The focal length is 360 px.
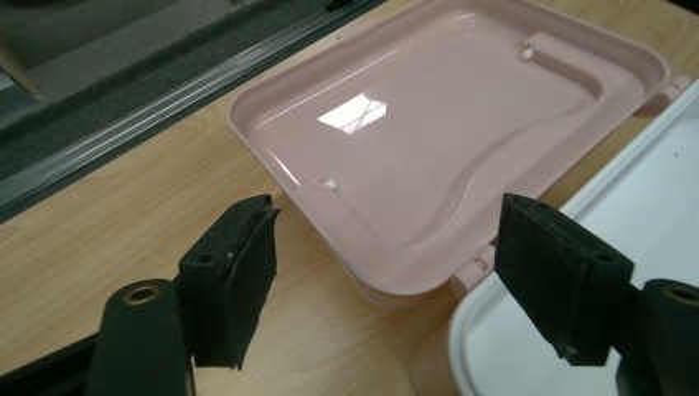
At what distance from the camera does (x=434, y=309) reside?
252mm

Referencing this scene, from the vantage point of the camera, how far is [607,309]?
68 millimetres

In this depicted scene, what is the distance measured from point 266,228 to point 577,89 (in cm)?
22.3

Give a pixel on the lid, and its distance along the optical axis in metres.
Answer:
[427,141], 0.210 metres

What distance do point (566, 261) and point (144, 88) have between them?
52.27 inches

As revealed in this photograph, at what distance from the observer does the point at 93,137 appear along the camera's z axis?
1051 mm

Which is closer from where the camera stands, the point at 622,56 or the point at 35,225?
the point at 622,56

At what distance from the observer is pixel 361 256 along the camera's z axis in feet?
0.532

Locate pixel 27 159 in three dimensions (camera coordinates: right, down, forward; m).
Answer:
(-0.925, -0.112, 1.018)

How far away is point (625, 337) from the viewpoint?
0.066m

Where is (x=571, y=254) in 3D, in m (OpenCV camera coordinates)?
(0.044, 0.011, 0.071)

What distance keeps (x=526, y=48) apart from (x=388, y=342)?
0.220m

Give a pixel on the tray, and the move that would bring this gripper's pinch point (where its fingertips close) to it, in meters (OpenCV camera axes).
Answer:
[635,205], offset (0.127, -0.004, 0.056)

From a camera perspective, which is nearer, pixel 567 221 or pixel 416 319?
pixel 567 221

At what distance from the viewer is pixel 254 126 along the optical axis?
0.217 metres

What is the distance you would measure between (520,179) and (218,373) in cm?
21.7

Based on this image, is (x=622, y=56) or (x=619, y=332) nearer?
(x=619, y=332)

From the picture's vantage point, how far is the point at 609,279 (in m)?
0.066

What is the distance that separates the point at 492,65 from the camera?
242mm
